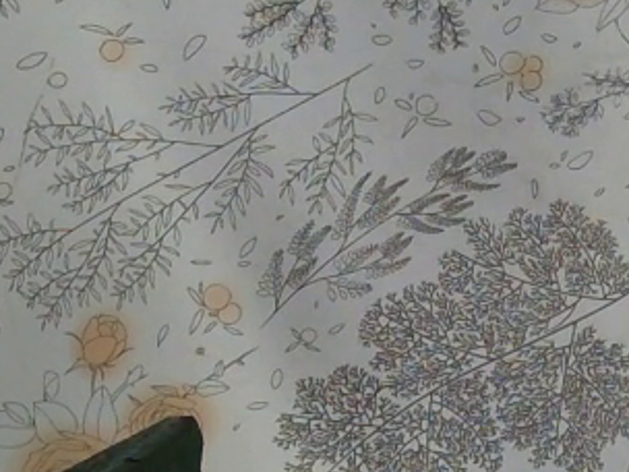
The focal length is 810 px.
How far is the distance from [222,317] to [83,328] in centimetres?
5.1

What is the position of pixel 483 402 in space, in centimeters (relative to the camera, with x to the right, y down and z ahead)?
(6.4, 6.3, 29.9)

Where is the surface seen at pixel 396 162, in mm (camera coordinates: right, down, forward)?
(31, -27, 309)

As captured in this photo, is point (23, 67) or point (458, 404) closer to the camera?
point (458, 404)

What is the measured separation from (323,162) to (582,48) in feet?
0.356

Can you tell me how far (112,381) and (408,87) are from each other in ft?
0.510

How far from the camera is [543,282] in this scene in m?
0.301

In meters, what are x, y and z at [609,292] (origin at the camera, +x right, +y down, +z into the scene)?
(0.113, 0.021, 0.299)

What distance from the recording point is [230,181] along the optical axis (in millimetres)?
312

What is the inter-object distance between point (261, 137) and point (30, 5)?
9.5 centimetres

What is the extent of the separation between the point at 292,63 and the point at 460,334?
11.9 cm

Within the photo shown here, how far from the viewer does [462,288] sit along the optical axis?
303 mm

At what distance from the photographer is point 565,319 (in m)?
0.299

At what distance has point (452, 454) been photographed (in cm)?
29.8

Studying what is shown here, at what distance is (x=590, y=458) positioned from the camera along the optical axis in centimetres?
29.4

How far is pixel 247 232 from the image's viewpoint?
0.310m

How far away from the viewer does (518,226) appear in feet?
0.996

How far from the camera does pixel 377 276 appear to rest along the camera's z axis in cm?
30.6

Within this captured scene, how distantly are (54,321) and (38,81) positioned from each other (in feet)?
0.288
